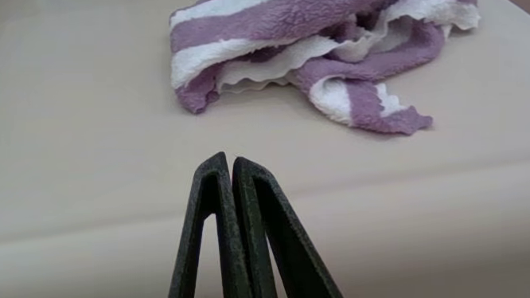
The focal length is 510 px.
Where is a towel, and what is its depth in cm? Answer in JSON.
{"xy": [323, 14], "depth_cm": 26.0}
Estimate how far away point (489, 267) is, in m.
0.23
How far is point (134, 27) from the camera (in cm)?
34.0
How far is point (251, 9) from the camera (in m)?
0.27
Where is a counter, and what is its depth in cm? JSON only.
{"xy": [68, 102], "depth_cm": 28.9}
